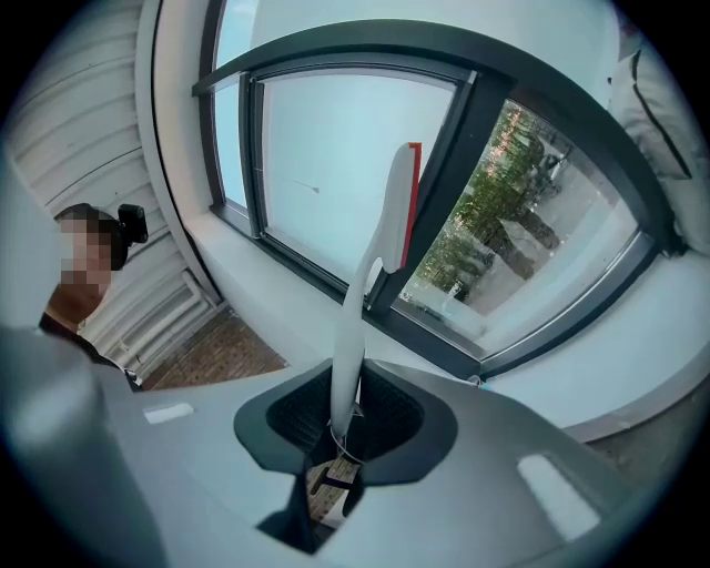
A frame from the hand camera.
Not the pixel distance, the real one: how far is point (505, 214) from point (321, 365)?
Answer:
roughly 0.605 meters
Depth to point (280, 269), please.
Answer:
roughly 0.886 meters
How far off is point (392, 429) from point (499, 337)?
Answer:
roughly 0.858 meters
